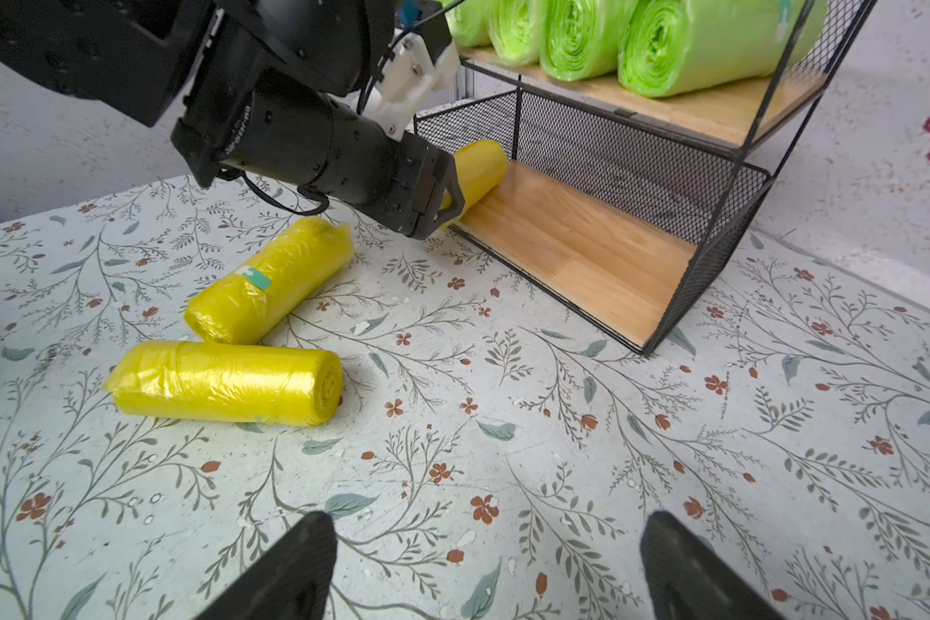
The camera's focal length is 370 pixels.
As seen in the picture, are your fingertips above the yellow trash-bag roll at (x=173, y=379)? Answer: No.
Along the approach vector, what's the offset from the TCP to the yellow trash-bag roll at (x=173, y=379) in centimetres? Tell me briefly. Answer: Roughly 13.0 cm ahead of the tips.
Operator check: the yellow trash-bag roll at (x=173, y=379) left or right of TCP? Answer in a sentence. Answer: That's left.
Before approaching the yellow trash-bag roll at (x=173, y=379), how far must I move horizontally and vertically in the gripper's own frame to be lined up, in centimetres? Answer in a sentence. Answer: Move 20.0 cm left and 4.6 cm down.
